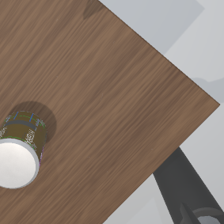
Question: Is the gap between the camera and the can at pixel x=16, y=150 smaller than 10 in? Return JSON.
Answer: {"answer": false}

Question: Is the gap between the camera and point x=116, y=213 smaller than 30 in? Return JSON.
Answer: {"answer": false}

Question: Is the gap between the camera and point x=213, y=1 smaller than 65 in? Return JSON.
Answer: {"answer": true}

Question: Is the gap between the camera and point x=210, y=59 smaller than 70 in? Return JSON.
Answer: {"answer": true}

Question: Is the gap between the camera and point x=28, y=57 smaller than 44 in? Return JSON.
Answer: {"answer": true}

